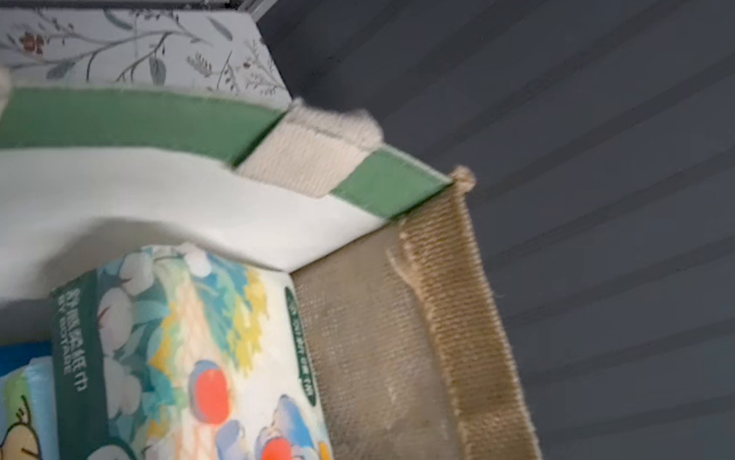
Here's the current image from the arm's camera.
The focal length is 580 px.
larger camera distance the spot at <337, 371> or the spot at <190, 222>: the spot at <337, 371>
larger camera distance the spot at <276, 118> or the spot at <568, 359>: the spot at <568, 359>
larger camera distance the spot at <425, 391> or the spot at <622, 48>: the spot at <622, 48>
